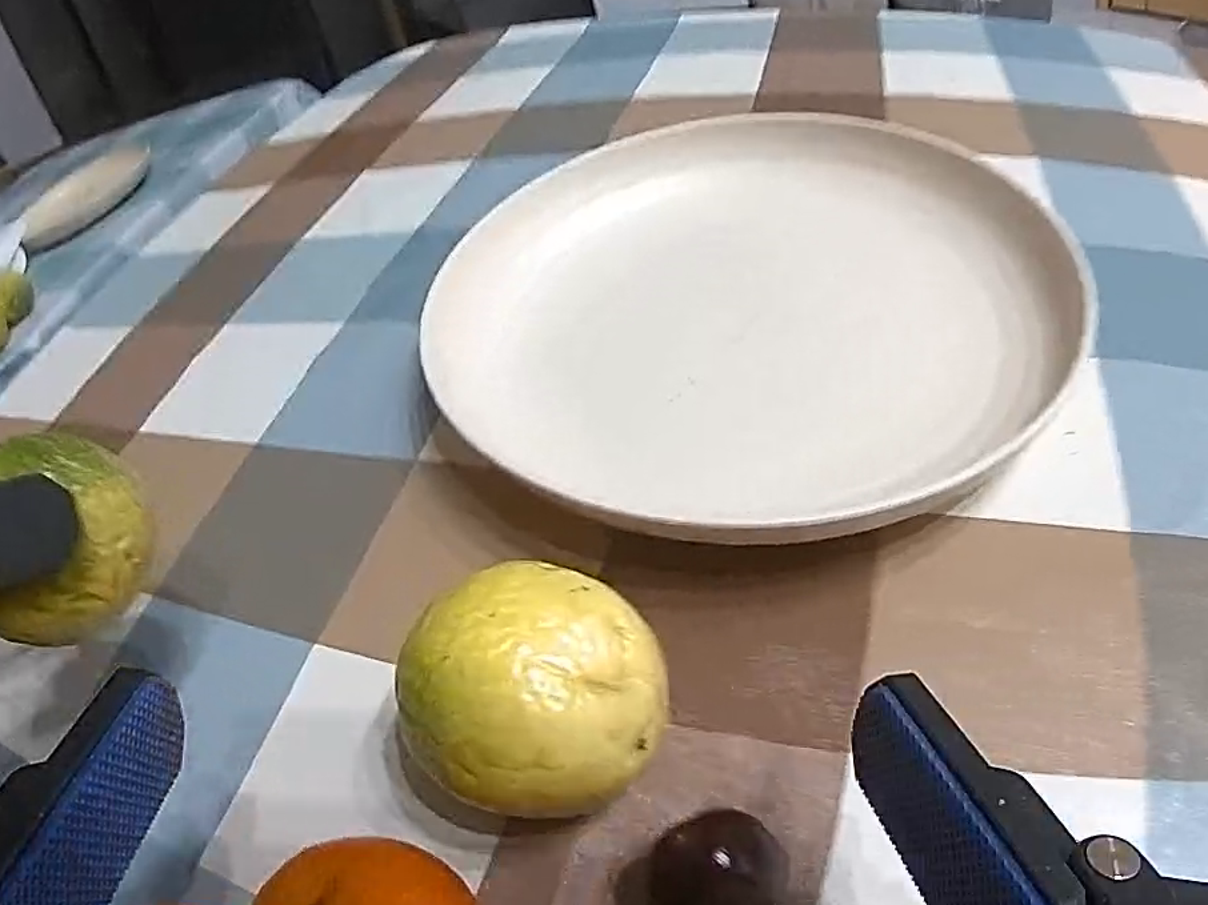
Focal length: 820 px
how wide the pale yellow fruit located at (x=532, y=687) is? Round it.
About 5 centimetres.

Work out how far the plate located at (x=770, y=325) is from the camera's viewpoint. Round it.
Looks like 24 centimetres.

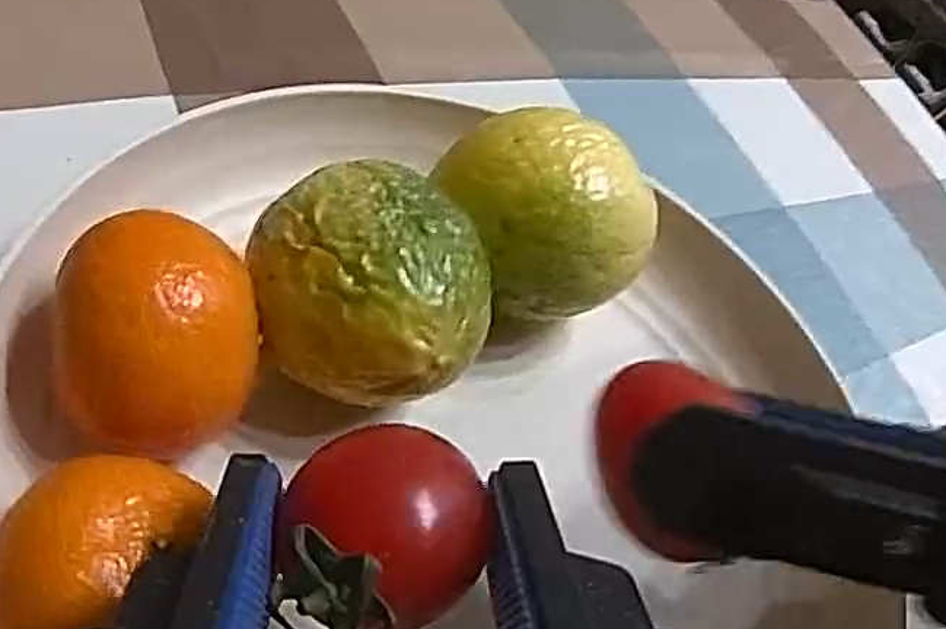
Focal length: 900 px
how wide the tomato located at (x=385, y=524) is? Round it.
About 3 centimetres.

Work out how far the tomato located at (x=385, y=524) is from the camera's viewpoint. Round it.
Looks like 11 centimetres.

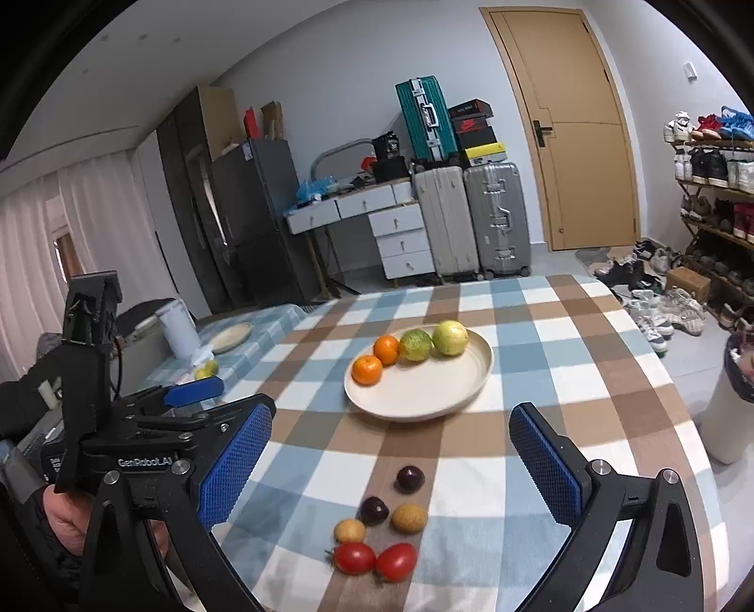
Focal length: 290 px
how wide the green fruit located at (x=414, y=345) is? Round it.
About 4 centimetres.

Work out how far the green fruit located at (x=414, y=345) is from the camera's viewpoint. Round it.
Looks like 39 centimetres.

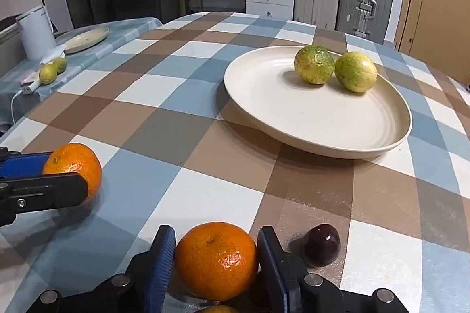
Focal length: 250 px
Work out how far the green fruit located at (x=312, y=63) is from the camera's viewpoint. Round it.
Looks like 23 centimetres.

